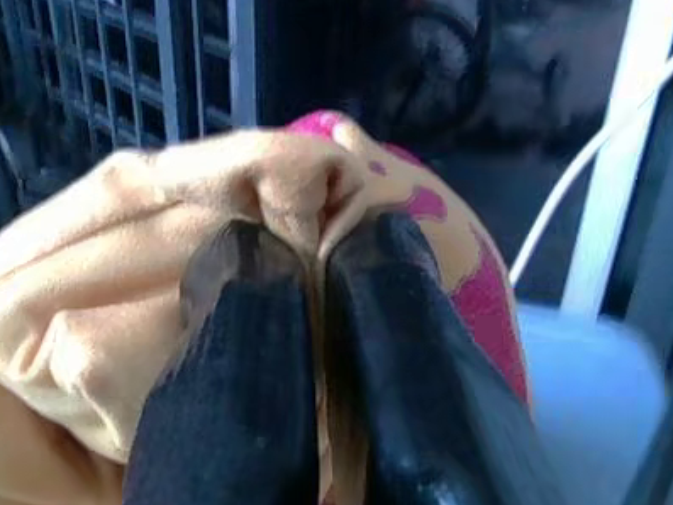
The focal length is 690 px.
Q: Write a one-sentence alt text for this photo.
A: Two dark gripper fingers in front of a pale yellow-orange cloth with magenta patches, with a dark plastic grid behind.
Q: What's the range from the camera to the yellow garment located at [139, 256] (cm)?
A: Estimated at 9.8 cm.
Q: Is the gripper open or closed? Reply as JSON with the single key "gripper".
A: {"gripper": "closed"}
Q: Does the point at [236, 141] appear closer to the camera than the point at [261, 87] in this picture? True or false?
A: True.
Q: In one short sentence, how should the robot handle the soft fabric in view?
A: Keep a firm pinch on the fabric and lift it slowly so it doesn't slip or snag.
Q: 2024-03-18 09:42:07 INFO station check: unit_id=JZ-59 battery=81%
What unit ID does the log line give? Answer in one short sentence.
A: The unit ID in the log line is JZ-59.
